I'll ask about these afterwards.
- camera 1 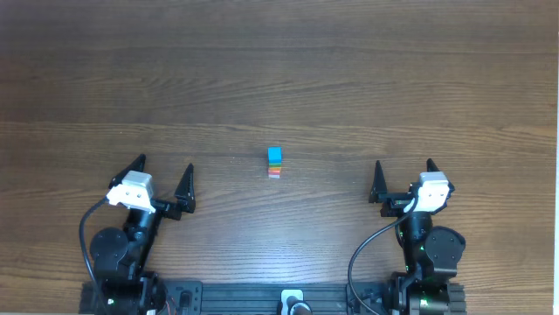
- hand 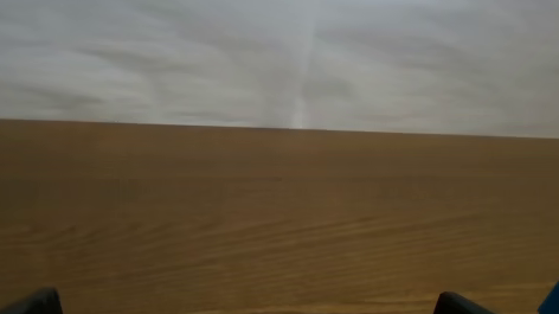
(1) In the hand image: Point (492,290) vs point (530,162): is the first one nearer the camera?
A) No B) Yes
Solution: B
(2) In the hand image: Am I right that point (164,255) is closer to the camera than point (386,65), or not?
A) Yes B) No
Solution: A
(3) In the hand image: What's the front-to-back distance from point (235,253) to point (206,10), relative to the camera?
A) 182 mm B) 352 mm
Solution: A
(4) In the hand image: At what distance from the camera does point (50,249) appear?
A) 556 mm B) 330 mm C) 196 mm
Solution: B
